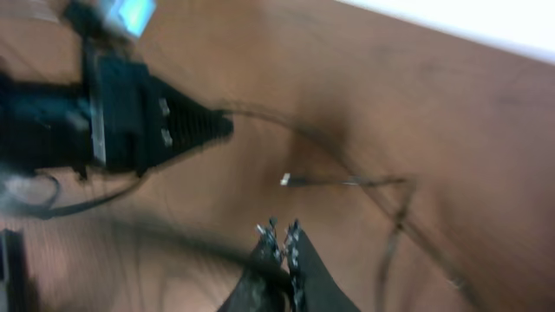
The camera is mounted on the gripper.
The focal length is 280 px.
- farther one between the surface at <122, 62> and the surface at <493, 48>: The surface at <493, 48>
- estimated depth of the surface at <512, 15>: 387 mm
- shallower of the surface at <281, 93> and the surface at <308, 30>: The surface at <281, 93>
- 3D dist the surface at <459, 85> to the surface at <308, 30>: 304 mm
